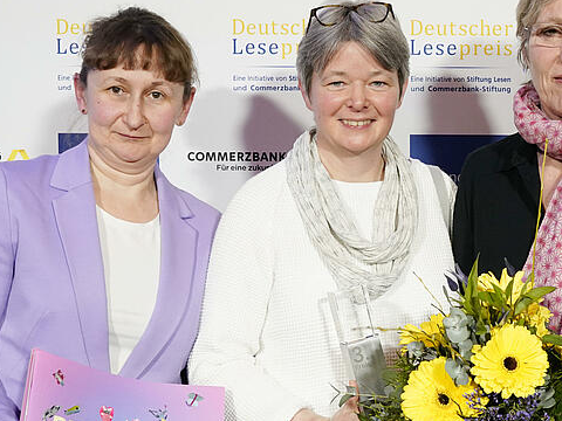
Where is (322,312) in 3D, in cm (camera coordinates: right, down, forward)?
(9, 23, 202)

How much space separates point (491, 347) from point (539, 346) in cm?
8

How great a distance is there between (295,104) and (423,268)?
1249mm

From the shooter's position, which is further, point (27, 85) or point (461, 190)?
point (27, 85)

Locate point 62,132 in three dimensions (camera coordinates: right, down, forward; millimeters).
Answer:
(-724, -258, 3293)

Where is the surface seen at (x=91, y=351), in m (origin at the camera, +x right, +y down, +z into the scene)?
(-0.41, 0.31, 2.08)

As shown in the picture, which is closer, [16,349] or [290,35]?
[16,349]

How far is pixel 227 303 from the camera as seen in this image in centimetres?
205

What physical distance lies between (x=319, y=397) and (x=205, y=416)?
25cm

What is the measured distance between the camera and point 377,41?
2029 mm

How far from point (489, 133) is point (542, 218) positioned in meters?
1.14

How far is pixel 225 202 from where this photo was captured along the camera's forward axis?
10.6ft

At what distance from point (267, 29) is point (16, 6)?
84cm

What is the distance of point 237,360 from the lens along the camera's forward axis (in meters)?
2.02

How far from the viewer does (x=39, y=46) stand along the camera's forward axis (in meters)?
3.29

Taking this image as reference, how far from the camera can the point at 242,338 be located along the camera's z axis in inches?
80.3

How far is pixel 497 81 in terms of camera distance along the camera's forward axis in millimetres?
3068

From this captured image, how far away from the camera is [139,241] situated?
2.20 m

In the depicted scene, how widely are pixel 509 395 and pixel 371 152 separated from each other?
780mm

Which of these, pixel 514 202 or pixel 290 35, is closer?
pixel 514 202

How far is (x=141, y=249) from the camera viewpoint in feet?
7.17
